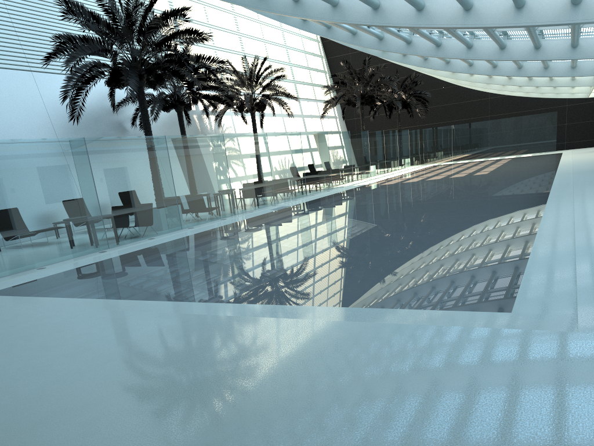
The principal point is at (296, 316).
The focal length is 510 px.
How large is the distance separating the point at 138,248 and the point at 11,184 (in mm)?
3026

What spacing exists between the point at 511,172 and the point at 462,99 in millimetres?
19219

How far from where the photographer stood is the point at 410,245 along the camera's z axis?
8812mm

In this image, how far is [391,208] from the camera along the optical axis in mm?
14509

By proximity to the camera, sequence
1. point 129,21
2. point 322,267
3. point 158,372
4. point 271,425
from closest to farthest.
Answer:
point 271,425 < point 158,372 < point 322,267 < point 129,21

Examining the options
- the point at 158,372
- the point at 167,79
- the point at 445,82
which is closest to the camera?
the point at 158,372

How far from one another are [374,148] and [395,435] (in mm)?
28793

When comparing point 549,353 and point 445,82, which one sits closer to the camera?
point 549,353

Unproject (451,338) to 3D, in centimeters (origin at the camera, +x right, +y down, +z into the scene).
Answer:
(132, 18, 434)

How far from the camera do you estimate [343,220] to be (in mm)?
13130

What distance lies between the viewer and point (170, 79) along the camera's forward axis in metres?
20.8

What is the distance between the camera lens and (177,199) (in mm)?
14785

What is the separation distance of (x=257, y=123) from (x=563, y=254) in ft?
88.7

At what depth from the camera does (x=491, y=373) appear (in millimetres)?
3608

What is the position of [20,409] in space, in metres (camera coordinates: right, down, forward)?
(-2.16, 0.72, 3.95)

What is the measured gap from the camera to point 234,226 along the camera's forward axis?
14708 millimetres

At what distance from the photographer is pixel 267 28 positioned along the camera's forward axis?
34097mm

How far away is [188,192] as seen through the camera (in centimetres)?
1520

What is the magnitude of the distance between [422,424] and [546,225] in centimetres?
750

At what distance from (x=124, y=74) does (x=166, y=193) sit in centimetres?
314

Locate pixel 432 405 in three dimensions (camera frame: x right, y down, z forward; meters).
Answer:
(0.88, 0.57, 3.27)

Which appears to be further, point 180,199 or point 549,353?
point 180,199

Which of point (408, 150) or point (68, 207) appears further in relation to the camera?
point (408, 150)
